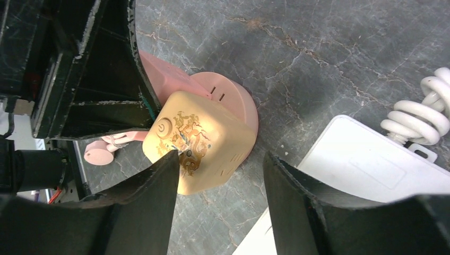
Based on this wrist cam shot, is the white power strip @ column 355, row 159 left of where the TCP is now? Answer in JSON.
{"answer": false}
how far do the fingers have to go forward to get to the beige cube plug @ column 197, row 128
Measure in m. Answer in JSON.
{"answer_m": 0.011}
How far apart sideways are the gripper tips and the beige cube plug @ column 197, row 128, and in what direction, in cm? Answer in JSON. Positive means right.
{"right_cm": -1.5}
